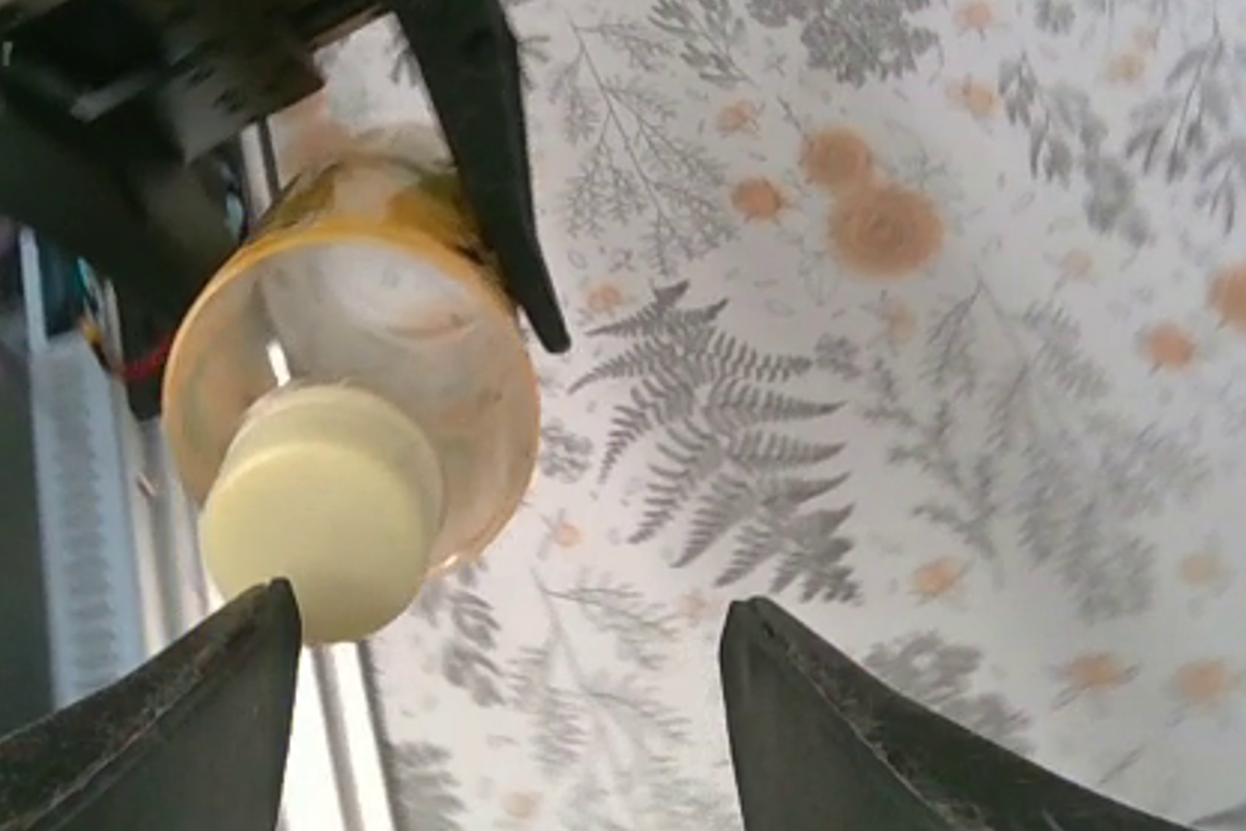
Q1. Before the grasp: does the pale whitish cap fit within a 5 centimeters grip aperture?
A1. Yes

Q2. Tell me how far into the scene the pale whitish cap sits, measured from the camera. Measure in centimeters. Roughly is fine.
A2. Around 15 centimeters

